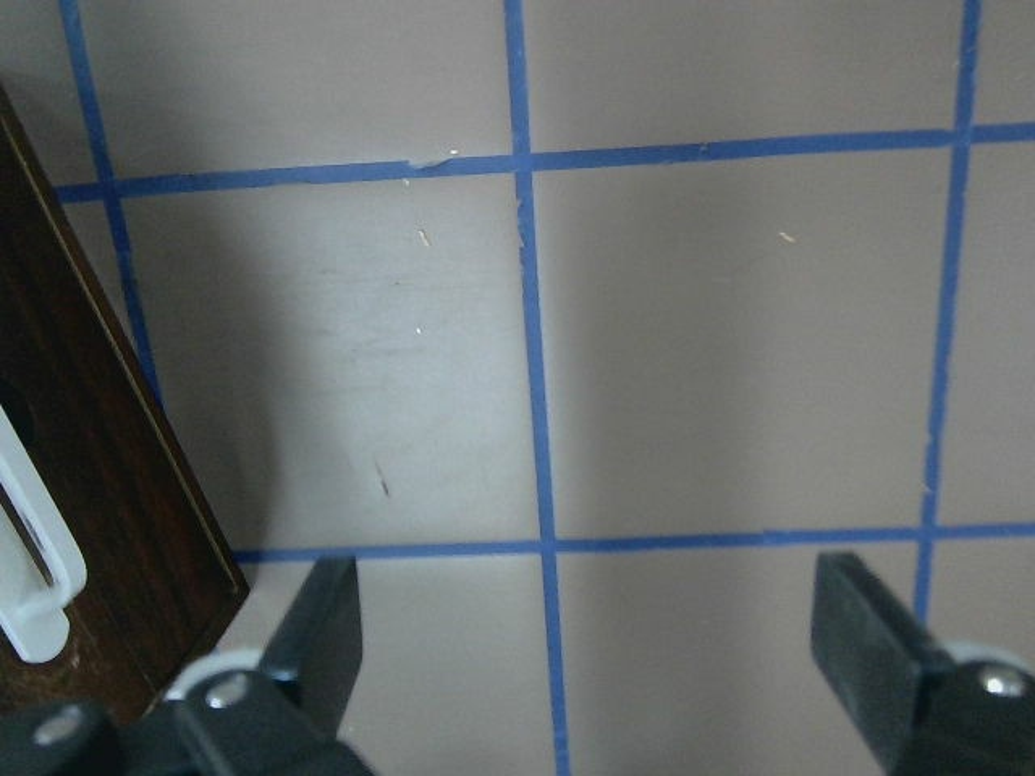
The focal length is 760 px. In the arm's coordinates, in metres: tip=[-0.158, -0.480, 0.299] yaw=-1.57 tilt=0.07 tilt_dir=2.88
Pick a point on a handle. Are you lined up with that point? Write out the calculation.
Handle: at (34, 621)
Going straight down, the gripper lands at: (570, 314)
Offset right in the image ≈ -0.230 m
Offset up in the image ≈ -0.101 m
Image right, in the arm's axes = (cos(yaw), sin(yaw)) = (cos(-1.57), sin(-1.57)) = (0.001, -1.000)
Image up, in the arm's axes = (-sin(yaw), cos(yaw)) = (1.000, 0.001)
Move = offset right × image right + offset up × image up = -0.230 × (0.001, -1.000) + (-0.101) × (1.000, 0.001) = (-0.101, 0.230) m
Goal = tip + move = (-0.158, -0.480) + (-0.101, 0.230) = (-0.259, -0.250) m
Distance to move = √((-0.101)² + 0.230²) = 0.251 m
Lined up (within 0.02 m)? 0.251 ≥ 0.02, so no
